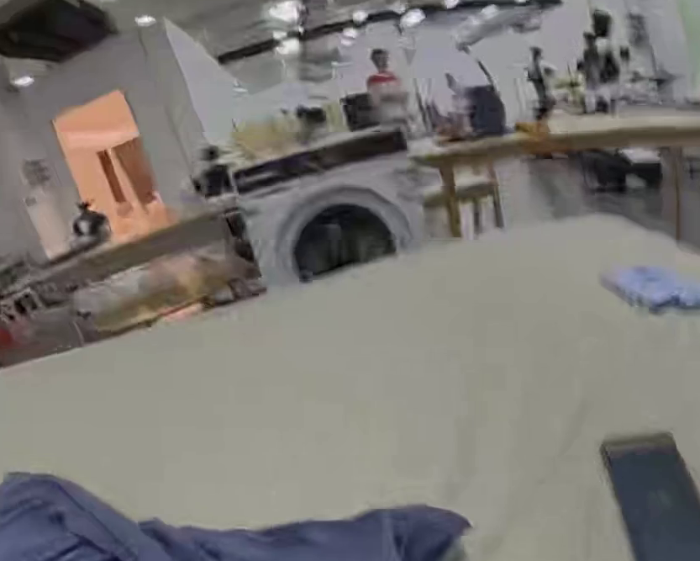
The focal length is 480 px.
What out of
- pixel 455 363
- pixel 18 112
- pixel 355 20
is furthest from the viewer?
pixel 355 20

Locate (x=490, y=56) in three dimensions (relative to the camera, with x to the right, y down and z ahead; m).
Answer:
(2.396, -3.726, 7.372)

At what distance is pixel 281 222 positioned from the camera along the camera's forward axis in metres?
1.584

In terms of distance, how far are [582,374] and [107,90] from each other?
268.52 inches

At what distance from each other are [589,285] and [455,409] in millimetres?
403

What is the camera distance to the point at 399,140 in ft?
5.095

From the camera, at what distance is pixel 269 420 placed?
1.901 feet

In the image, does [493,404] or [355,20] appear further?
[355,20]

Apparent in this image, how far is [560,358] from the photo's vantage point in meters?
0.578

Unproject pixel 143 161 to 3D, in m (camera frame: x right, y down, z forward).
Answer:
(-2.735, -1.754, 6.142)

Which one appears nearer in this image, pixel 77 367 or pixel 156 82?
pixel 77 367

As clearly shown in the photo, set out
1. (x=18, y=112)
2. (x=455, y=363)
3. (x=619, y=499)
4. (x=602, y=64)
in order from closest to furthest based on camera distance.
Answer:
(x=619, y=499)
(x=455, y=363)
(x=602, y=64)
(x=18, y=112)

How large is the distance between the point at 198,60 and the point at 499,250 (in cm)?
713.6

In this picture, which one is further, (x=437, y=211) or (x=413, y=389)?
(x=437, y=211)

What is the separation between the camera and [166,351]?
0.911 metres

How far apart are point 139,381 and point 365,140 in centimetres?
107.4

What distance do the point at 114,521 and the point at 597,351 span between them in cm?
60.9

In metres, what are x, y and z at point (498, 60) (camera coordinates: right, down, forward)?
(2.535, -3.672, 7.388)

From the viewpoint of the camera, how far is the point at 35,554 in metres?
0.365

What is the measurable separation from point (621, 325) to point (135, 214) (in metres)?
6.673

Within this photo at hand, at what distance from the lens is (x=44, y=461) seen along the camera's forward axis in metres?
0.572

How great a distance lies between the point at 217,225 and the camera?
1.631 meters

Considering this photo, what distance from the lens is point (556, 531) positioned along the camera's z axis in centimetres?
33.8
